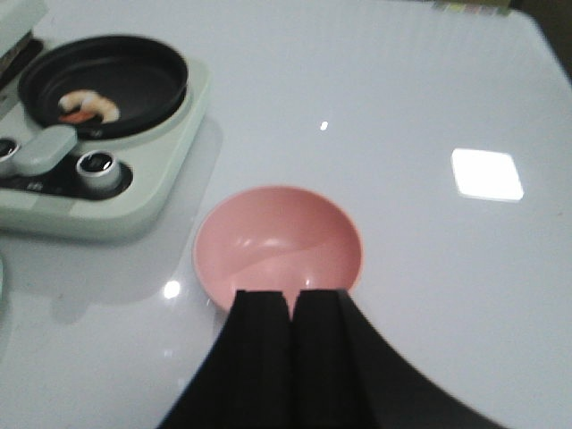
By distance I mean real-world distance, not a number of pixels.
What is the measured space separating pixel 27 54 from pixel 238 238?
35.7 cm

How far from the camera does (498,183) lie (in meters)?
0.49

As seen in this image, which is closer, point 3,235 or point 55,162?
point 55,162

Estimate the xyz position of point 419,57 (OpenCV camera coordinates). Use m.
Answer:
(0.206, -0.234, 0.698)

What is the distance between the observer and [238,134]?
536 millimetres

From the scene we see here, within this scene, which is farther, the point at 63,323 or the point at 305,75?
the point at 305,75

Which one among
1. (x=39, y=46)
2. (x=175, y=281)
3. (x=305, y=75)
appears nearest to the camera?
(x=175, y=281)

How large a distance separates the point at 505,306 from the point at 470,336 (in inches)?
1.94

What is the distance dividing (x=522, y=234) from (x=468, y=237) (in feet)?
0.18

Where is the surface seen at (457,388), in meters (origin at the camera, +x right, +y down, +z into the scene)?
(0.125, 0.136, 0.329)

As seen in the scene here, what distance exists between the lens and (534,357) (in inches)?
13.75

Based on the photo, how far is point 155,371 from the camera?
32.9 centimetres

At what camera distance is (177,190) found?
0.46 m

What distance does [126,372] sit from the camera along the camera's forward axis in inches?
12.89

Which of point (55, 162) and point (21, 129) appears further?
point (21, 129)

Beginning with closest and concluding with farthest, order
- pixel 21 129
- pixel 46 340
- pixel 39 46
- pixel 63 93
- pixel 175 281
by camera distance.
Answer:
1. pixel 46 340
2. pixel 175 281
3. pixel 21 129
4. pixel 63 93
5. pixel 39 46

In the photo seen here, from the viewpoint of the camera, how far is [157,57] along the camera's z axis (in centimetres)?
51.2

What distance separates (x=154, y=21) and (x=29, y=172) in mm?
489

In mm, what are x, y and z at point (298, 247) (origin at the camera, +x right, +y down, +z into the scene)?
(7, 37, 384)

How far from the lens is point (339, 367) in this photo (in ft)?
0.27

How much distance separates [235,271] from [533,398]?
9.73 inches

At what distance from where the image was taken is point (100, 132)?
0.41 metres

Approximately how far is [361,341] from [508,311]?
34.6cm
